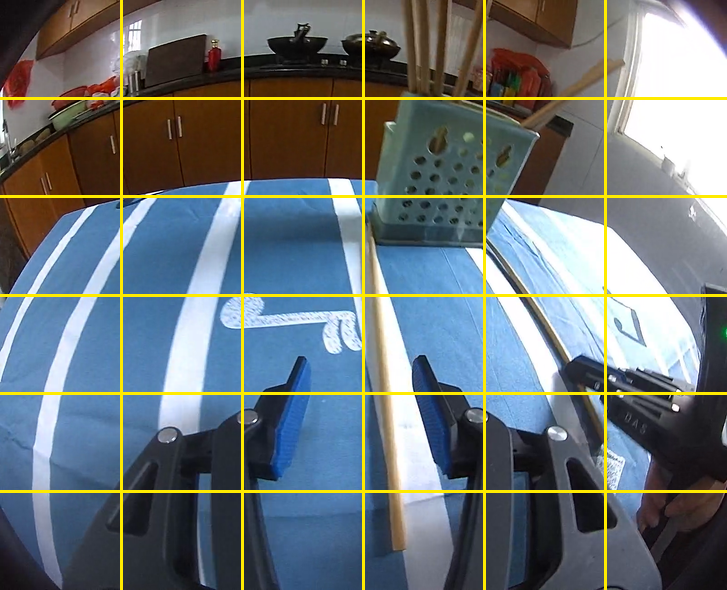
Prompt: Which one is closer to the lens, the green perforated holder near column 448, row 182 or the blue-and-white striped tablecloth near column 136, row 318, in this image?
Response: blue-and-white striped tablecloth

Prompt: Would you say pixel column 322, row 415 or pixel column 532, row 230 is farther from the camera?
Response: pixel column 532, row 230

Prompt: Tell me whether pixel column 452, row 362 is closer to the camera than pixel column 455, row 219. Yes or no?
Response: yes

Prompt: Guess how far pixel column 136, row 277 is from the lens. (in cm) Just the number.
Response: 19.0

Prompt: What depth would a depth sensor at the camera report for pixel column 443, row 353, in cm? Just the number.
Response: 18.7

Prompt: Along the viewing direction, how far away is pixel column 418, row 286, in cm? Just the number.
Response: 23.1

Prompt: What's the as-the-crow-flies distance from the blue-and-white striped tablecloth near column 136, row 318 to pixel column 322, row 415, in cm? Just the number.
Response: 16.2

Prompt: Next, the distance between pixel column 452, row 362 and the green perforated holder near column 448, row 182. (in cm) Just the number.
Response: 15.3

